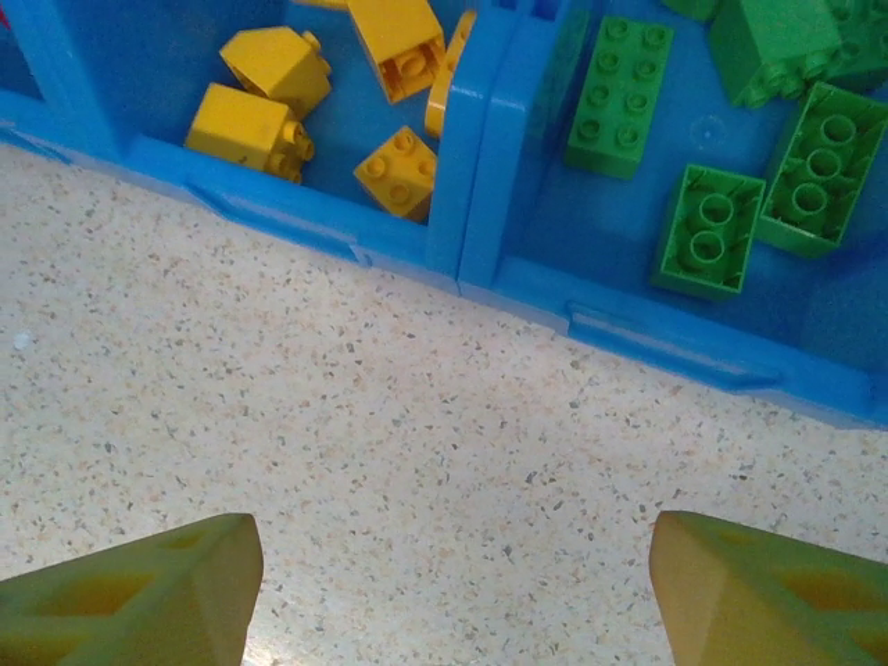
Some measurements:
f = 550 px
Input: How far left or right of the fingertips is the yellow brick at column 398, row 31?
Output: Left 0.9 in
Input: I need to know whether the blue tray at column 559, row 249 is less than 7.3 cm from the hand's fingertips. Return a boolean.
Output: False
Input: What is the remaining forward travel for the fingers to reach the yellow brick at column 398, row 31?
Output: About 7.8 in
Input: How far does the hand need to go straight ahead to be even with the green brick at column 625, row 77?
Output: About 7.5 in
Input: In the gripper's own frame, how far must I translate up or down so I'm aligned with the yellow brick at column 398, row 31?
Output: Up 3.5 in
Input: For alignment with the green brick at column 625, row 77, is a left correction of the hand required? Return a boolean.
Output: False
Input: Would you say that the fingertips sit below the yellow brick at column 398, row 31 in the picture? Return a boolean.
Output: True
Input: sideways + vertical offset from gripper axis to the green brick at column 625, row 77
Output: Right 2.9 in, up 2.8 in
